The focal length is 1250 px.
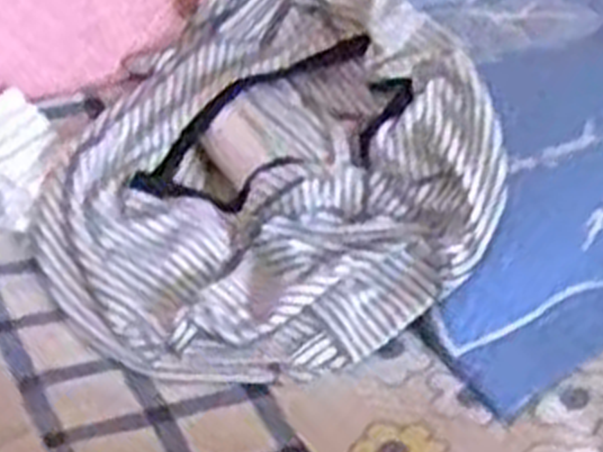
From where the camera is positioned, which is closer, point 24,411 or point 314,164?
point 24,411

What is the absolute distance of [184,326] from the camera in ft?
2.762

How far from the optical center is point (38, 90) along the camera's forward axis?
1.057 m

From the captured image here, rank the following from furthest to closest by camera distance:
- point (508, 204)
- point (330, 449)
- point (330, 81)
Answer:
1. point (330, 81)
2. point (508, 204)
3. point (330, 449)

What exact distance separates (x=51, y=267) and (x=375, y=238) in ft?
0.762

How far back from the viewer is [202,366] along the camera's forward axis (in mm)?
822

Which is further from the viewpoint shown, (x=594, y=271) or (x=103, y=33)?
(x=103, y=33)

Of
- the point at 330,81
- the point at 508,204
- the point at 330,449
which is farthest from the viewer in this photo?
the point at 330,81

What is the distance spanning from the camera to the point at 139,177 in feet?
3.140

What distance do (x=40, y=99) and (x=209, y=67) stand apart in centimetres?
14.4

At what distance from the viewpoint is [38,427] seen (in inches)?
30.97

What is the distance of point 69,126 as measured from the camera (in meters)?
1.008

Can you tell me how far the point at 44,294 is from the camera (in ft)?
2.879

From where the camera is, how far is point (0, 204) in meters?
0.942

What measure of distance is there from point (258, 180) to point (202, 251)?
0.066 m

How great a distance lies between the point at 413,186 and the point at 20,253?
11.31 inches

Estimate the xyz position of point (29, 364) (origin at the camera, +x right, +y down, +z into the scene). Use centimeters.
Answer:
(-18.1, 9.2, 83.1)

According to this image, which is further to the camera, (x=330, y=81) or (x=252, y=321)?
(x=330, y=81)

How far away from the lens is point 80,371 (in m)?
0.834

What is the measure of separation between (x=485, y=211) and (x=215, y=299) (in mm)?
196

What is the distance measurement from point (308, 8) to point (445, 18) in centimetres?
10.9

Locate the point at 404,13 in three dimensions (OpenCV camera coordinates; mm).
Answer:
(79, -163, 981)

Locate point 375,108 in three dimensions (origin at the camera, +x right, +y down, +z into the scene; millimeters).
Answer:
(55, -87, 942)
